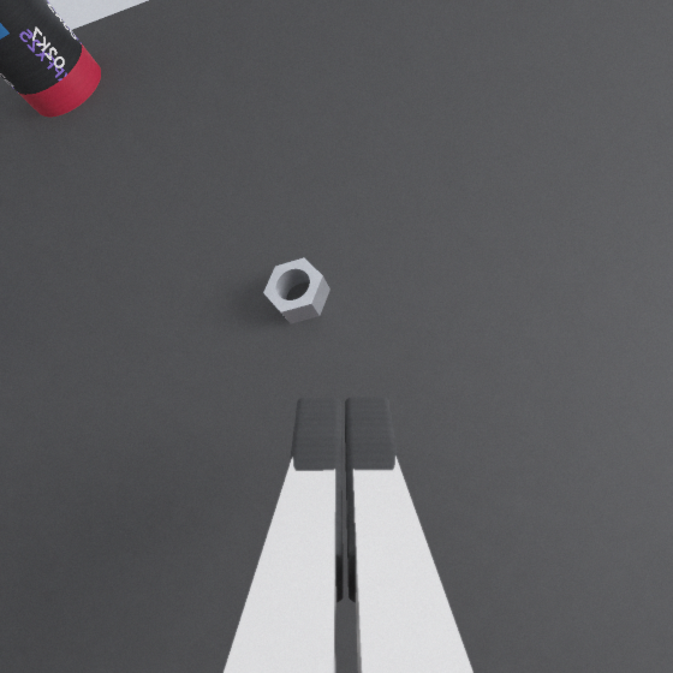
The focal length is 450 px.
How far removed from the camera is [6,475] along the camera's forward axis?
0.171 m

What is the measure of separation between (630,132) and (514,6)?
87 mm

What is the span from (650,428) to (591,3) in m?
0.177

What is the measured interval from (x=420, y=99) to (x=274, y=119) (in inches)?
2.63

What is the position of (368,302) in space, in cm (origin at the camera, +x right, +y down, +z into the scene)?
(1.1, -1.2, 16.0)

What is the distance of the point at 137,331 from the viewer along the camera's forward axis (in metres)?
0.182

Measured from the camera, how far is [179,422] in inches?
6.32

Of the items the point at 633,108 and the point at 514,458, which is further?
the point at 633,108

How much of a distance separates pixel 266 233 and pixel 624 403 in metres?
0.138

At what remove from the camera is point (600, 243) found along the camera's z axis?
14.7 centimetres

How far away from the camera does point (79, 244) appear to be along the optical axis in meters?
0.211

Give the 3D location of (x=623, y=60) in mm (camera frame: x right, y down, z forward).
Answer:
(109, -105, 172)

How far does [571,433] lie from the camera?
12.7 cm

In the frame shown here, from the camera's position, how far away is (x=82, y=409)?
0.174 metres

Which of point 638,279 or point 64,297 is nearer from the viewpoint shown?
point 638,279

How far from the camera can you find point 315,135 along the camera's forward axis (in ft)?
0.654

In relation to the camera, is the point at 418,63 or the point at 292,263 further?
the point at 418,63

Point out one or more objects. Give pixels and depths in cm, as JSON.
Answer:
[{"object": "nut", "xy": [290, 280], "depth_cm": 16.7}]
